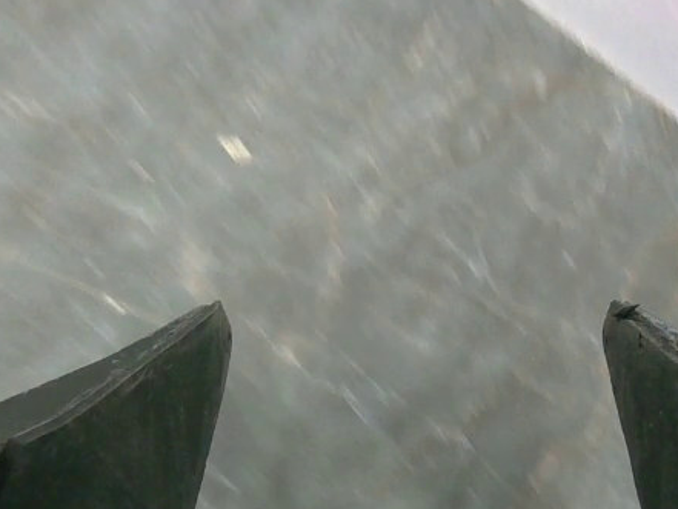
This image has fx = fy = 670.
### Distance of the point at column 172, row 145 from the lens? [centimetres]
25.8 centimetres or so.

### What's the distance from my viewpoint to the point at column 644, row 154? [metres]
About 0.248 metres.

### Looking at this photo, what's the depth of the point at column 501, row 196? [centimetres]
24.1 centimetres or so.

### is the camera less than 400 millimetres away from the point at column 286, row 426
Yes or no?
Yes.

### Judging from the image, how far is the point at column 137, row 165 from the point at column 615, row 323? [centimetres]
Best guess: 18.2 centimetres.

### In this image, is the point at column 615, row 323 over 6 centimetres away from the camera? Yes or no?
Yes.

